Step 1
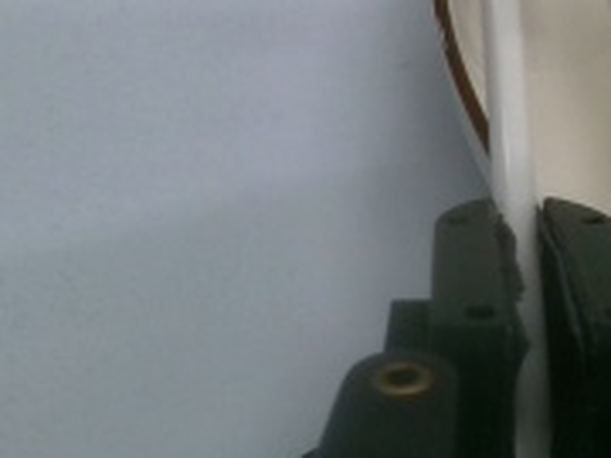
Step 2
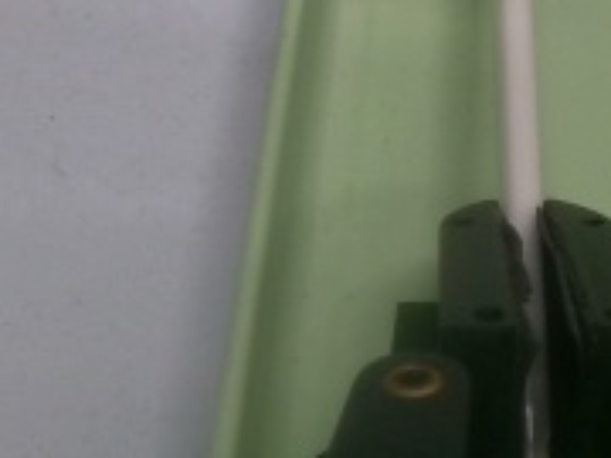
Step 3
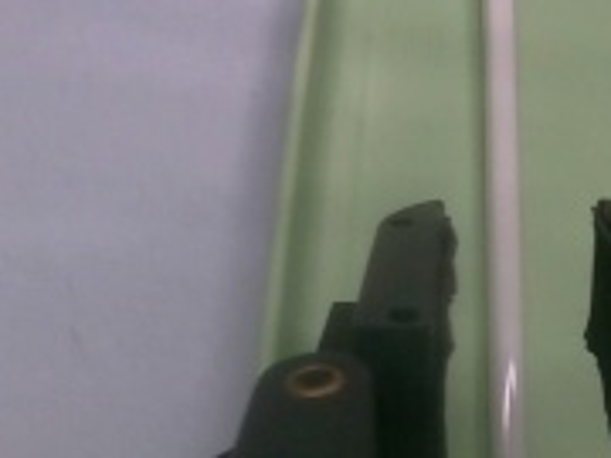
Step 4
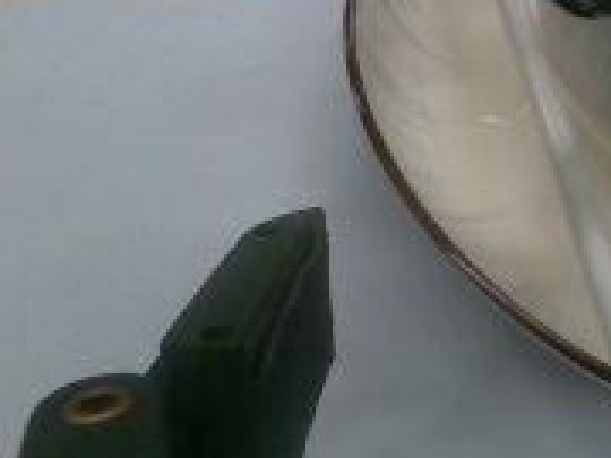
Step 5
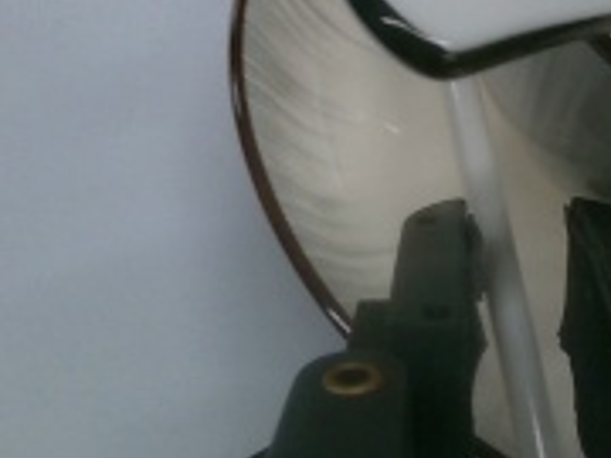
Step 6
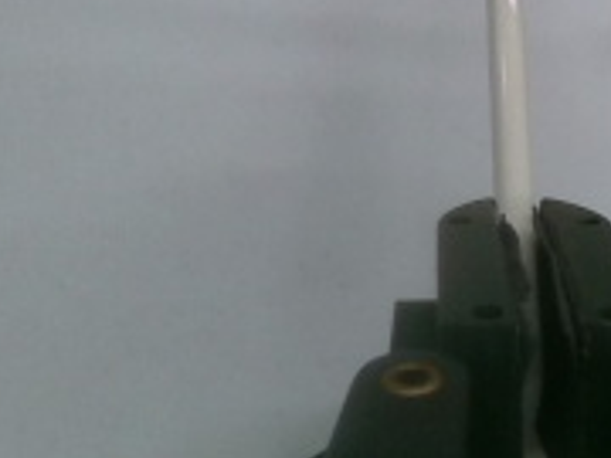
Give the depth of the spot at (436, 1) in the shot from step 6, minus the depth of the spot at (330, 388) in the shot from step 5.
13.6 centimeters

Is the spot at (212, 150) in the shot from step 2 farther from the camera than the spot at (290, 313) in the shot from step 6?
no

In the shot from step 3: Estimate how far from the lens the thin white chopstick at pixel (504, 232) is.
14.3 centimeters

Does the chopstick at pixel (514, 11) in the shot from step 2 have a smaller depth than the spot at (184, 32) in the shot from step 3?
yes

